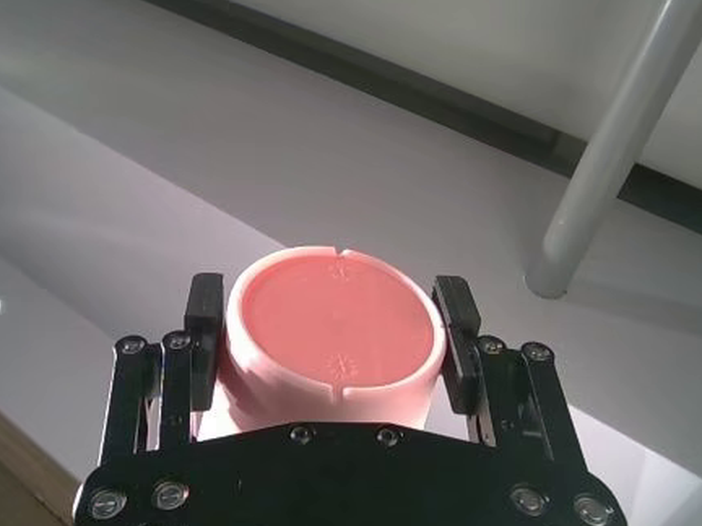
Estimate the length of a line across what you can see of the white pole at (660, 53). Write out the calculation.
Real size ≈ 4.4 cm
Edge pixels: (642, 44), (687, 67)
Size in pixels = √((687 − 642)² + (67 − 44)²) = 51 px
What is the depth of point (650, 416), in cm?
63.3
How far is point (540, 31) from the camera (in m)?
0.82
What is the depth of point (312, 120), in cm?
99.7
